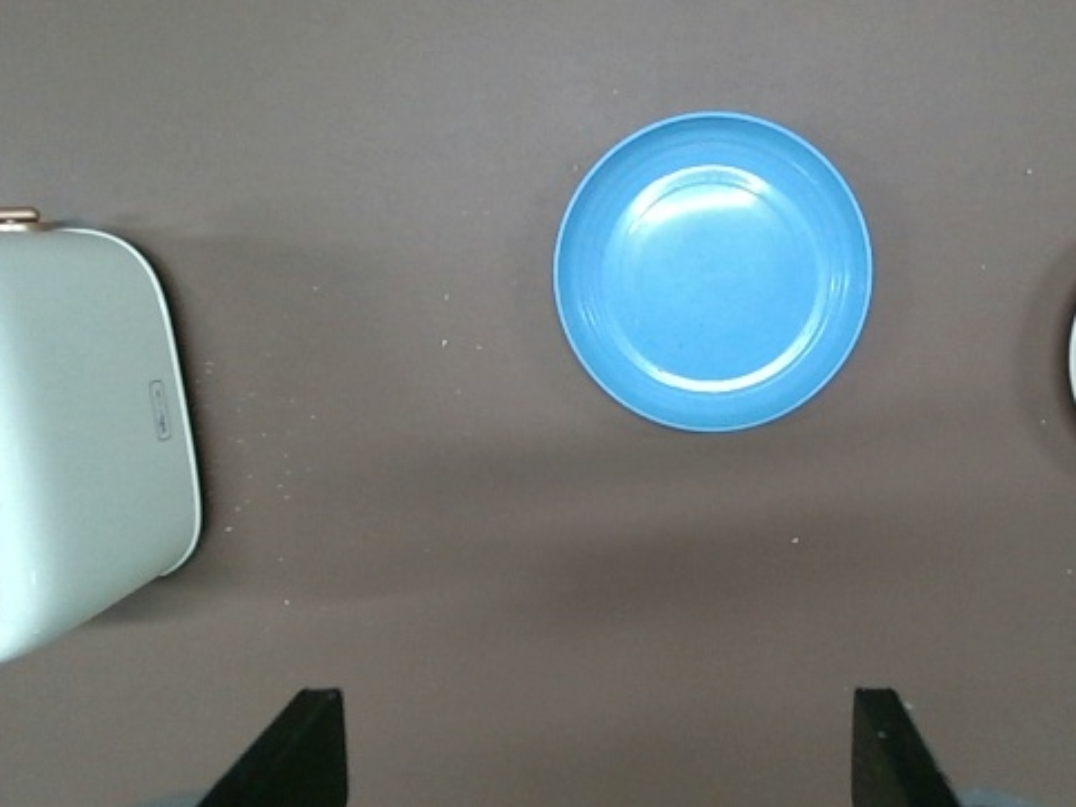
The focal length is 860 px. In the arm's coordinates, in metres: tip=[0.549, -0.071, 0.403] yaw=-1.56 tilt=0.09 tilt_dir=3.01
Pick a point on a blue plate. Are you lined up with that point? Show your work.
Blue plate: pixel (716, 247)
Spot straight below the gripper: (648, 366)
Offset right in the picture ≈ 0.046 m
Offset up in the picture ≈ 0.076 m
Picture right, in the arm's axes = (cos(yaw), sin(yaw)) = (cos(-1.56), sin(-1.56)) = (0.011, -1.000)
Picture up, in the arm's axes = (-sin(yaw), cos(yaw)) = (1.000, 0.011)
Move = offset right × picture right + offset up × picture up = 0.046 × (0.011, -1.000) + 0.076 × (1.000, 0.011) = (0.077, -0.045) m
Goal = tip + move = (0.549, -0.071) + (0.077, -0.045) = (0.626, -0.116) m
Distance to move = √(0.077² + (-0.045)²) = 0.089 m
Lined up (within 0.02 m)? 0.089 ≥ 0.02, so no
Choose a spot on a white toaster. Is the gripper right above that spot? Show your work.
White toaster: pixel (58, 365)
Spot straight below the gripper: (648, 366)
Offset right in the picture ≈ -0.305 m
Offset up in the picture ≈ 0.024 m
Picture right, in the arm's axes = (cos(yaw), sin(yaw)) = (cos(-1.56), sin(-1.56)) = (0.011, -1.000)
Picture up, in the arm's axes = (-sin(yaw), cos(yaw)) = (1.000, 0.011)
Move = offset right × picture right + offset up × picture up = -0.305 × (0.011, -1.000) + 0.024 × (1.000, 0.011) = (0.021, 0.305) m
Goal = tip + move = (0.549, -0.071) + (0.021, 0.305) = (0.570, 0.234) m
Distance to move = √(0.021² + 0.305²) = 0.306 m
Lined up (within 0.02 m)? 0.306 ≥ 0.02, so no
